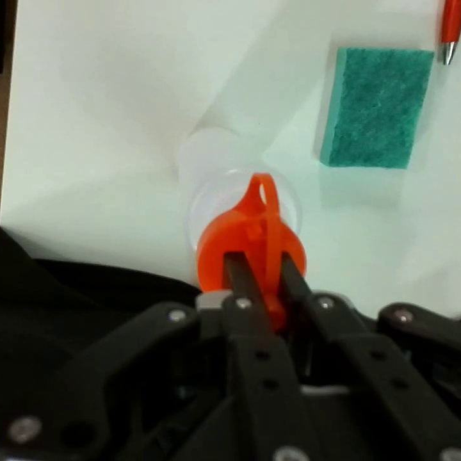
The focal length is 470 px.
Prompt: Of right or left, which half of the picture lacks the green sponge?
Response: Left

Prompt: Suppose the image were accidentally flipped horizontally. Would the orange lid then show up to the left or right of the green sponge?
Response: Right

